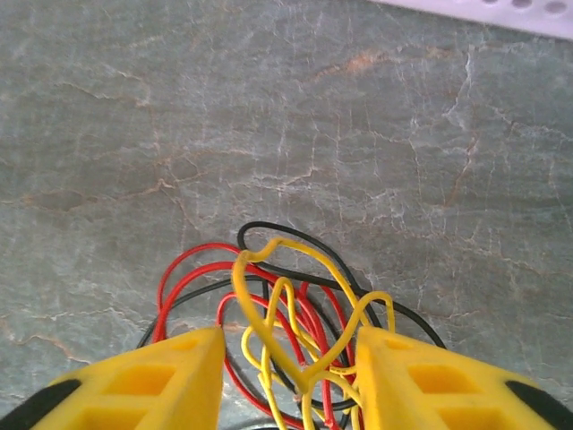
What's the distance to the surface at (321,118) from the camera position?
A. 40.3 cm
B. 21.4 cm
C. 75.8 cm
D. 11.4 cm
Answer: B.
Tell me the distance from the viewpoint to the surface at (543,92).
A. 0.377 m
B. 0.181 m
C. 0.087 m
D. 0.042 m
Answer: B.
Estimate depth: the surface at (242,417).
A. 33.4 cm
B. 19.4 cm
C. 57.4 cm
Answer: B.
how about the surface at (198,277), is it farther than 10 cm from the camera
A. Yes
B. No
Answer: A.
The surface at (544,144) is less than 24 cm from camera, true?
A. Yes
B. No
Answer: A.
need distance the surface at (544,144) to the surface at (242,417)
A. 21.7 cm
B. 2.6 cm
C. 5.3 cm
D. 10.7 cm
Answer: A.
